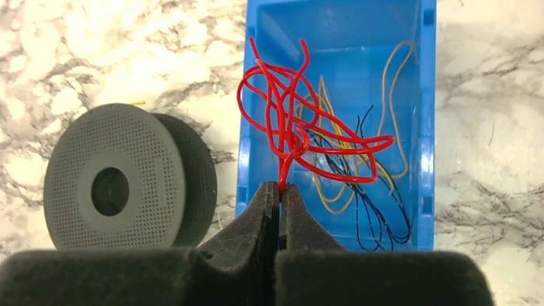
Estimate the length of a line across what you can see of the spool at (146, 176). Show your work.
Physical size ≈ 20.4 cm
Edge pixels: (45, 176), (215, 176)
Apparent size = 215 - 45 = 170 px
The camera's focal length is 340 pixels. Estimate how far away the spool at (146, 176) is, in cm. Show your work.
Depth = focal length × physical size / apparent size = 340 × 20.4 / 170 = 40.8 cm
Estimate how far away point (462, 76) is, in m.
0.340
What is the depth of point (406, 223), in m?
0.334
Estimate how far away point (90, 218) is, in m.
0.381
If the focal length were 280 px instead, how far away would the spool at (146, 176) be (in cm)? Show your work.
Depth = focal length × physical size / apparent size = 280 × 20.4 / 170 = 33.6 cm
